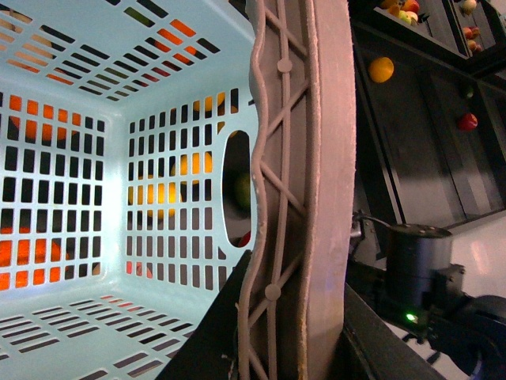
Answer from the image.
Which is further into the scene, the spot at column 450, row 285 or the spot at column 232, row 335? the spot at column 450, row 285
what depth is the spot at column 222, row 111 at about 29.8 cm
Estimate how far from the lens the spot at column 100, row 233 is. about 32.8 cm
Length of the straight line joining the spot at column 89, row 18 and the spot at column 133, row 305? about 24.7 cm
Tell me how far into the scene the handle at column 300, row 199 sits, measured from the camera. about 7.2 cm
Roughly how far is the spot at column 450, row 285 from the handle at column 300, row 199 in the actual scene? about 31.1 cm
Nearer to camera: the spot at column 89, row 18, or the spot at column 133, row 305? the spot at column 89, row 18
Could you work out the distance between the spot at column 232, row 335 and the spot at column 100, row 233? about 30.5 cm
